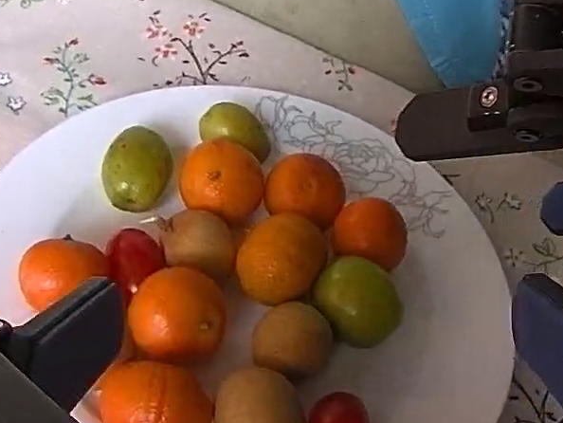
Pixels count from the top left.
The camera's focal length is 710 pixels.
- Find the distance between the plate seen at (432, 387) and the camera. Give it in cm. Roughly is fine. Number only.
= 23
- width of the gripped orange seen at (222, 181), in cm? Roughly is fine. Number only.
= 3
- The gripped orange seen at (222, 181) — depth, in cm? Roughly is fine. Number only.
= 26
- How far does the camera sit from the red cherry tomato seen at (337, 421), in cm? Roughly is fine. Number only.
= 20
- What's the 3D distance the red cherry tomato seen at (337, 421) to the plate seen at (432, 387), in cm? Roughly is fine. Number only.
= 4
